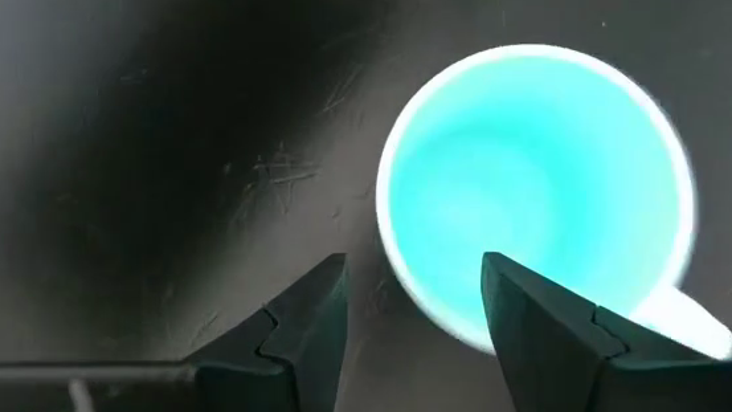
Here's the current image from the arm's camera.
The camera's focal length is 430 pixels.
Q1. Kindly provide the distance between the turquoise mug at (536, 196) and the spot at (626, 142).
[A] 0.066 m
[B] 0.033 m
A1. [A]

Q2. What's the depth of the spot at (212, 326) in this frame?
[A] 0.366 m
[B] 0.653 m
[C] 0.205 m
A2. [C]

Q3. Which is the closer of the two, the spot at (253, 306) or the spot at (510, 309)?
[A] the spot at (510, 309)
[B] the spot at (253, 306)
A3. [A]

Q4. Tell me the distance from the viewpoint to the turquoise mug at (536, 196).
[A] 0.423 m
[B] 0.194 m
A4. [B]

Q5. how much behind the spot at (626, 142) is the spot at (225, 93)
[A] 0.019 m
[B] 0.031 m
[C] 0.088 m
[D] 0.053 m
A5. [C]

